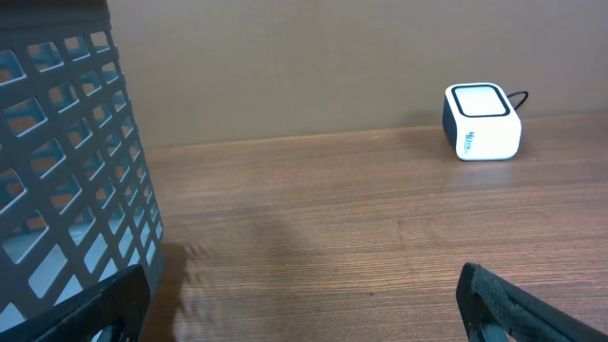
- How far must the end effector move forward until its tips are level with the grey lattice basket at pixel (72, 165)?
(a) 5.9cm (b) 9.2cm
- (b)
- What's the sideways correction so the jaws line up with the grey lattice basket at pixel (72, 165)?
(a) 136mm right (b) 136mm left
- (b)
